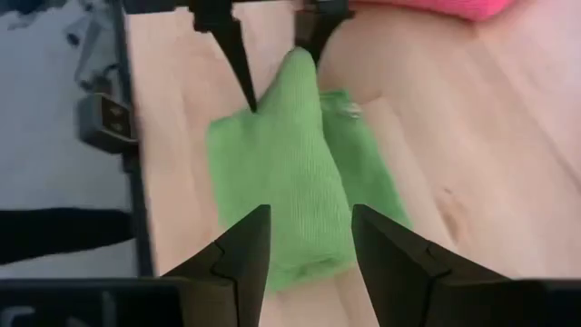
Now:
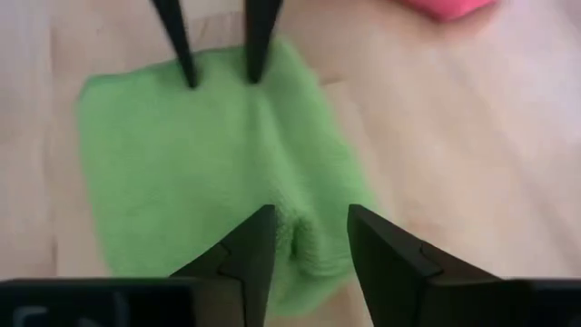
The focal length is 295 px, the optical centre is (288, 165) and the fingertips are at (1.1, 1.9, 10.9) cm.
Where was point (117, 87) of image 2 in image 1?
[225, 126]
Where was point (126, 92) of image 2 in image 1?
[231, 129]
